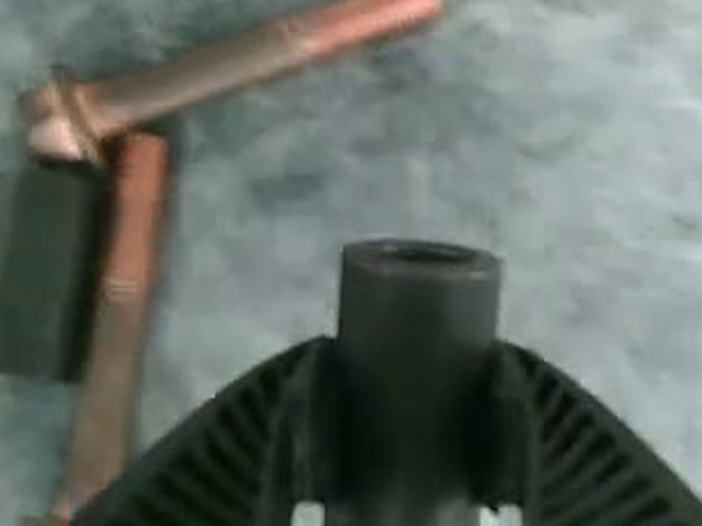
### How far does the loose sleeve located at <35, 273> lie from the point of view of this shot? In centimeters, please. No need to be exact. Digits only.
17

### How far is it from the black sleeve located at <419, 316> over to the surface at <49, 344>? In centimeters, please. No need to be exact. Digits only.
8

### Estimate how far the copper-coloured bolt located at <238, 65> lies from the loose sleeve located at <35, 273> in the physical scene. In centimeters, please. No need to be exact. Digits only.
5

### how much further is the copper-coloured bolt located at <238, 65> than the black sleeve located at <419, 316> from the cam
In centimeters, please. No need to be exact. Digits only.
7

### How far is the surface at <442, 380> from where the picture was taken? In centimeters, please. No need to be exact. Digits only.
11

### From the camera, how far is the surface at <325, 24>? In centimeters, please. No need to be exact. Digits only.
18

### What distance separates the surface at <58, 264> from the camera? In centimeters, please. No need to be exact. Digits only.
17

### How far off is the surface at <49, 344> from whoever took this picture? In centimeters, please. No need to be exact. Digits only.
17

